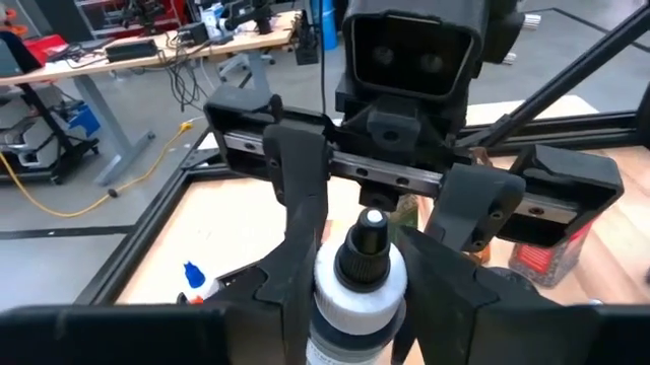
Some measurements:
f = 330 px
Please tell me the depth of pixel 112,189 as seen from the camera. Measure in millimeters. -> about 2175 millimeters
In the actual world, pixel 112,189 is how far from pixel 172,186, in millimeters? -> about 2007 millimeters
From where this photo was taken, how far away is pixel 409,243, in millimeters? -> about 90 millimeters
